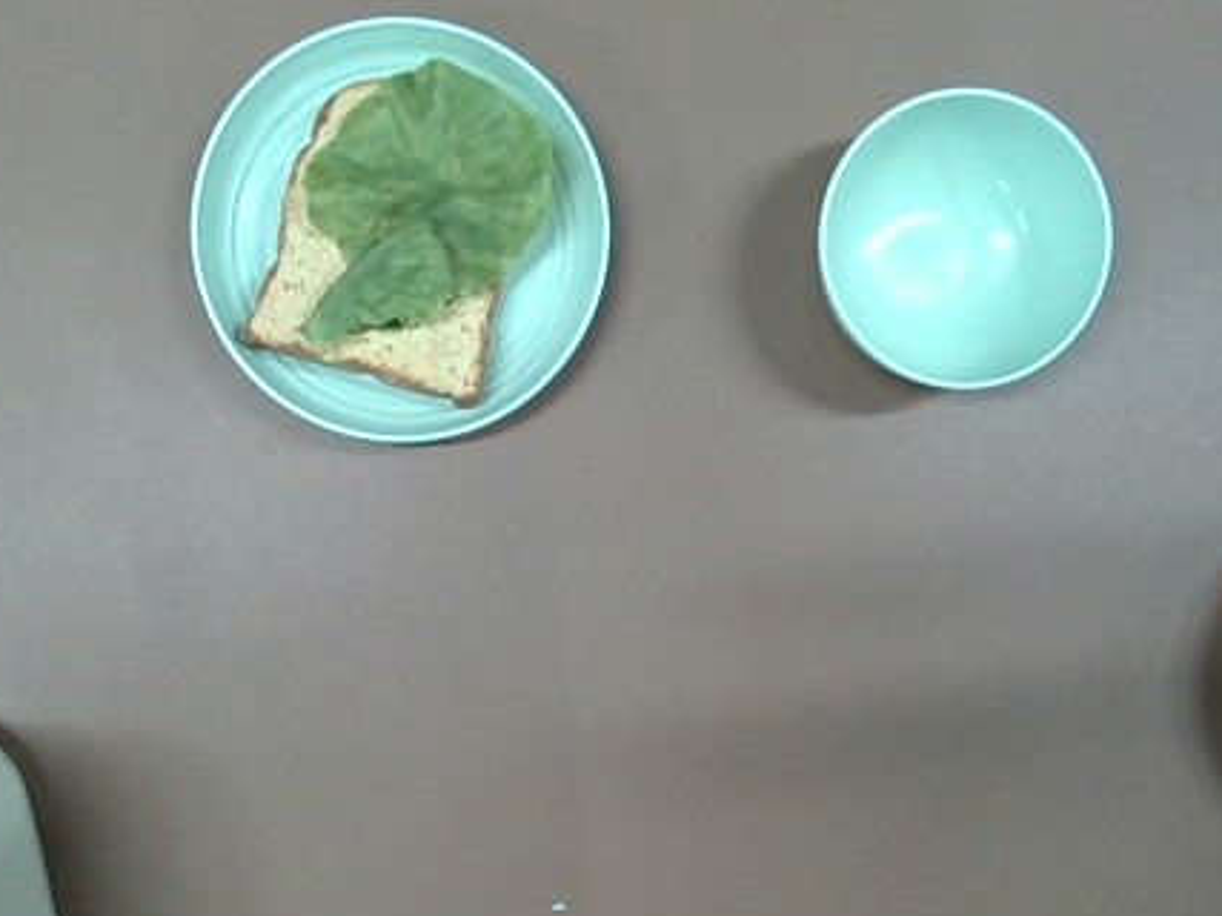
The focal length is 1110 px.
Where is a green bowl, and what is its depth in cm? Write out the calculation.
Pixel: (968, 207)
Opposite edges: (965, 90), (965, 387)
Size in the image = 387 - 90 = 297 px
Actual size ≈ 13.4 cm
Distance = focal length · actual size / size in the image = 1110 · 13.4 / 297 = 50.1 cm
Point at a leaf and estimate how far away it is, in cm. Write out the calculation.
Pixel: (427, 184)
Opposite edges: (311, 340), (505, 92)
Size in the image = √((505 - 311)² + (340 - 92)²) = 315 px
Actual size ≈ 14.9 cm
Distance = focal length · actual size / size in the image = 1110 · 14.9 / 315 = 52.5 cm
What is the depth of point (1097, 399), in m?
0.563
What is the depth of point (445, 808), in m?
0.570
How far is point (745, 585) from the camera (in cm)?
56.6
